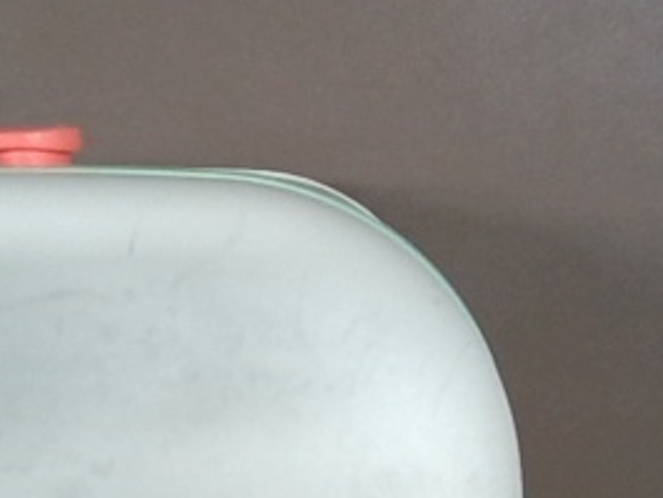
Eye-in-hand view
Operator: What's the distance from my viewpoint to the spot at pixel (201, 218)?
A) 15.6 centimetres
B) 26.2 centimetres
Robot: A)
Operator: Which is farther out, the spot at pixel (36, 279) or the spot at pixel (58, 118)?
A) the spot at pixel (58, 118)
B) the spot at pixel (36, 279)
Robot: A)
Operator: I'm trying to figure out how much farther back the spot at pixel (168, 61) is than the spot at pixel (331, 211). Any idea?
A) 15.9 centimetres
B) 5.9 centimetres
C) 9.7 centimetres
D) 3.6 centimetres
Robot: A)
Operator: In this picture, how far from the camera is the spot at pixel (163, 58)?
A) 9.3 centimetres
B) 32.5 centimetres
C) 17.4 centimetres
D) 4.9 centimetres
Robot: B)
Operator: Now find how far the spot at pixel (36, 299) is from the spot at pixel (168, 61).
A) 85.1 centimetres
B) 18.7 centimetres
C) 39.9 centimetres
D) 8.8 centimetres
Robot: B)
